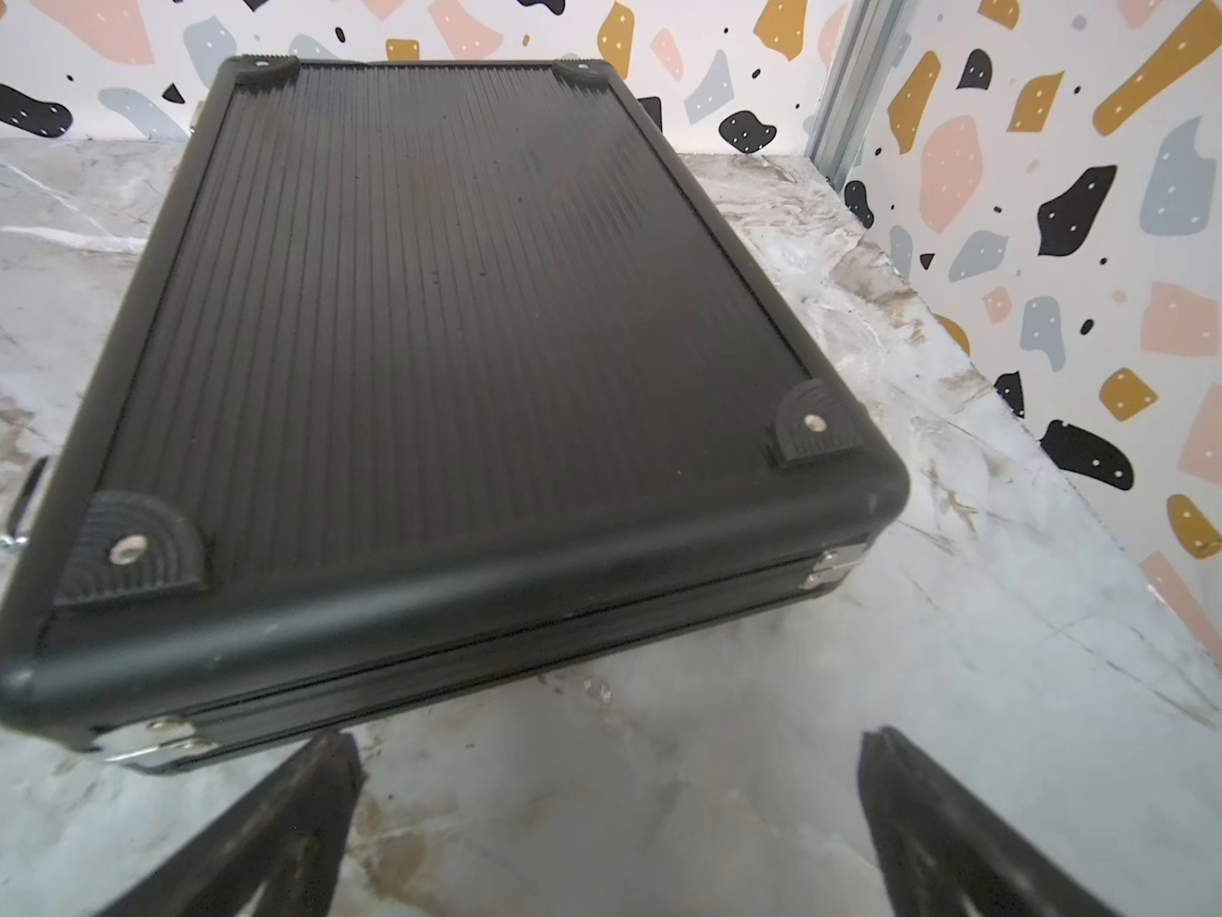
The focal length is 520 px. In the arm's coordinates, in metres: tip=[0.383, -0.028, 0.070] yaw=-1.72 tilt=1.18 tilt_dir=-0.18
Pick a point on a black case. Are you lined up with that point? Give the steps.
Black case: at (471, 434)
Where the gripper would land, going straight down: (598, 810)
Gap right in the picture ≈ -0.036 m
Gap up in the picture ≈ 0.061 m
Picture right, in the arm's axes = (cos(yaw), sin(yaw)) = (cos(-1.72), sin(-1.72)) = (-0.149, -0.989)
Picture up, in the arm's axes = (-sin(yaw), cos(yaw)) = (0.989, -0.149)
Move = gap right * picture right + gap up * picture up = -0.036 * (-0.149, -0.989) + 0.061 * (0.989, -0.149) = (0.066, 0.027) m
New position = tip + move = (0.383, -0.028) + (0.066, 0.027) = (0.449, -0.001) m
Length of the move = sqrt(0.066^2 + 0.027^2) = 0.071 m
Lined up (within 0.02 m)? 0.071 >= 0.02, so no
